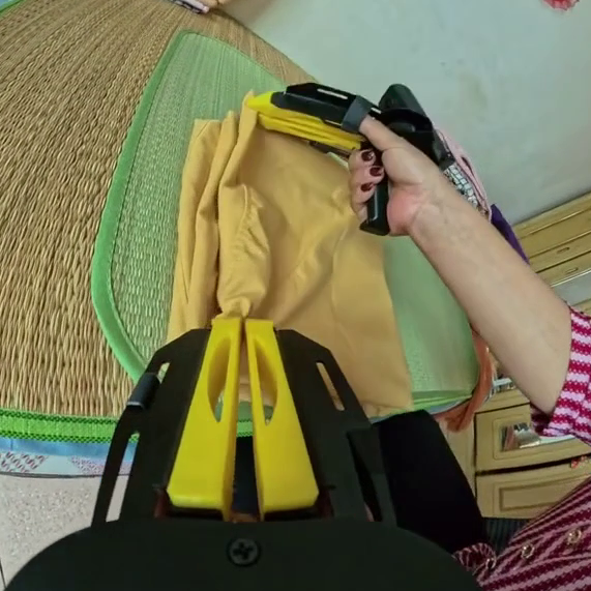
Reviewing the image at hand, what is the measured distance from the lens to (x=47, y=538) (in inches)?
17.30

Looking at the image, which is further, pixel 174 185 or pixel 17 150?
pixel 174 185

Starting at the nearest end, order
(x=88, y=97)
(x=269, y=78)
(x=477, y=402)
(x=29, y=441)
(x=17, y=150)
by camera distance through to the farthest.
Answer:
(x=29, y=441), (x=17, y=150), (x=88, y=97), (x=269, y=78), (x=477, y=402)

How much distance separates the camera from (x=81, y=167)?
0.826ft

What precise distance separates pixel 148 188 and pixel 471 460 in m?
2.740

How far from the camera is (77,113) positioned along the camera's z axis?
266 millimetres

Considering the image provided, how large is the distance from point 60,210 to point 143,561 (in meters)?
0.307

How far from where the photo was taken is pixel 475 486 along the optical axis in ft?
6.033

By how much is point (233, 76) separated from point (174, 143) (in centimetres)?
40.3

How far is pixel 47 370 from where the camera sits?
6.60 inches

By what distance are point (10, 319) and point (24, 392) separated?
0.061 meters

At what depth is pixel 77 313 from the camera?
20.5 cm

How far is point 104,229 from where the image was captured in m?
0.250

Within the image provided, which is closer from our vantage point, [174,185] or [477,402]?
[174,185]

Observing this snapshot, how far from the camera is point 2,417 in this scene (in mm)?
126

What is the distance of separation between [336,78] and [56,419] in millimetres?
1527

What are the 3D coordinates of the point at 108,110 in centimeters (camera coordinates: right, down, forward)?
(-24.5, -27.1, 30.7)

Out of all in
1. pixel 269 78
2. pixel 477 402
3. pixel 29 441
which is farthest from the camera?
pixel 477 402

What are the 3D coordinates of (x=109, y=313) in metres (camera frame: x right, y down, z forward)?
(-0.165, 0.012, 0.224)

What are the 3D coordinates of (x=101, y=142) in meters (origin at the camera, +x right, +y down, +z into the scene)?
(-0.229, -0.200, 0.283)

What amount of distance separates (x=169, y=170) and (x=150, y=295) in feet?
0.632

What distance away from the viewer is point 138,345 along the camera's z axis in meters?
0.233

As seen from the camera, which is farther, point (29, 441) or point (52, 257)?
point (52, 257)
